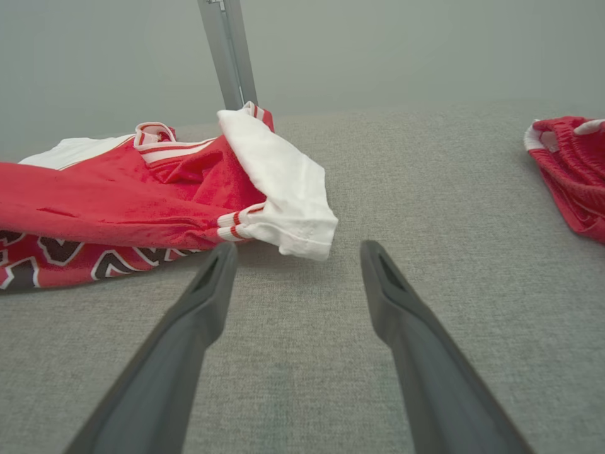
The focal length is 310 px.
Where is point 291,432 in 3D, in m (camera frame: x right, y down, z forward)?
(-0.004, 0.086, 0.129)

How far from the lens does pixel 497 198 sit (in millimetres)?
220

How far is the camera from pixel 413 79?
24.75 inches

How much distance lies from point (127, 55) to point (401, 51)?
542mm

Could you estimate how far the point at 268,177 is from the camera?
0.177m

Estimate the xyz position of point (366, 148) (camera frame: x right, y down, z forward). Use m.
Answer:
(0.059, -0.071, 0.285)

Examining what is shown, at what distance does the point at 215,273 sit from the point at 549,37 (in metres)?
0.772

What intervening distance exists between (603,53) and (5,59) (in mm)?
1201

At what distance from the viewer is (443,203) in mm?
219

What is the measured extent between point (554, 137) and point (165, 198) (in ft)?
0.935

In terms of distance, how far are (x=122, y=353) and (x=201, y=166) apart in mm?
139

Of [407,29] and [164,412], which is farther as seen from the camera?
[407,29]

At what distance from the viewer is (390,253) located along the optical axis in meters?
0.190

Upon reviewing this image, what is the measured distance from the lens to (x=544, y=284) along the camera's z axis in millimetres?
168

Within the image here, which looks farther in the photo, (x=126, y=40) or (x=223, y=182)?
(x=126, y=40)

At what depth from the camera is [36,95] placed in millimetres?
648

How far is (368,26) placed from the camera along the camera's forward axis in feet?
1.873

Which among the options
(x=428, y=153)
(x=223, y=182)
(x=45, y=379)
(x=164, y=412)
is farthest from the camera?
(x=428, y=153)

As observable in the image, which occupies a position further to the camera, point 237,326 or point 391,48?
point 391,48

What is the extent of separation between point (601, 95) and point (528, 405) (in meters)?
0.797

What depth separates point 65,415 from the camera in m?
0.136

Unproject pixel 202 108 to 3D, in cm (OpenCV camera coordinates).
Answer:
(-21.9, -26.2, 67.1)

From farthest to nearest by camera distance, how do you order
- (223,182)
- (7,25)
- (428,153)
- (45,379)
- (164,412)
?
(7,25)
(428,153)
(223,182)
(45,379)
(164,412)
